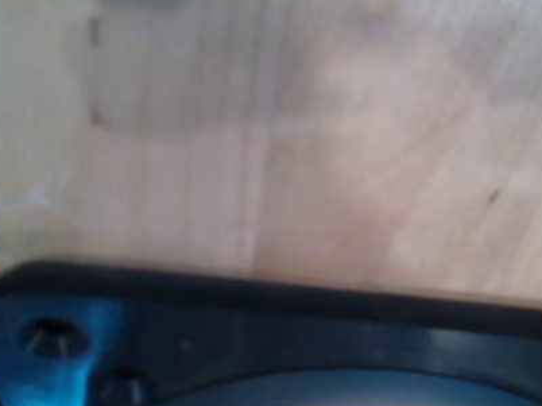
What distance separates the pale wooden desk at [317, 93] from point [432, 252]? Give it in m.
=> 0.038 meters
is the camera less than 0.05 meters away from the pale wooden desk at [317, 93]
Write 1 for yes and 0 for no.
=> 0
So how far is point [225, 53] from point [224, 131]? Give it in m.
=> 0.013 meters
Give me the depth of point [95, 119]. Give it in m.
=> 0.115 meters
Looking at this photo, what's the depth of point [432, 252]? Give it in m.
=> 0.133 meters
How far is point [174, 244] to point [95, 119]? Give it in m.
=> 0.027 meters
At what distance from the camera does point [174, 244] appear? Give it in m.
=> 0.134 meters
